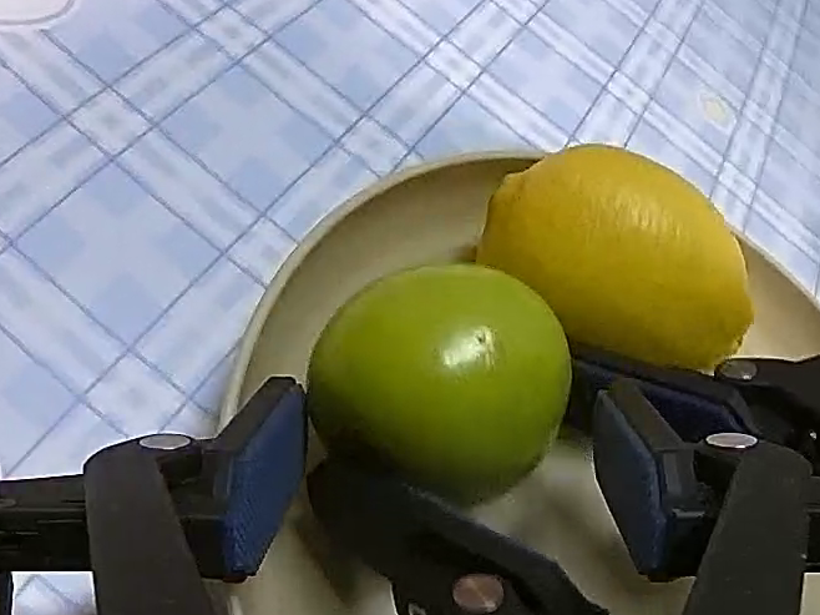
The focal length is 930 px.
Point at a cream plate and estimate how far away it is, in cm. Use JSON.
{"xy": [315, 605], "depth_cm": 15.1}
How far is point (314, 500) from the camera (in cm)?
14.4
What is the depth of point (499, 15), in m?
0.312
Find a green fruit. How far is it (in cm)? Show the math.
Location: (440, 374)
Edge pixels: (327, 325), (561, 418)
Apparent size = √((561 − 327)² + (418 − 325)²) = 252 px
Physical size ≈ 4.1 cm
Depth = focal length × physical size ÷ apparent size = 930 × 4.1 ÷ 252 = 15.1 cm
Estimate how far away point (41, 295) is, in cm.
17.8
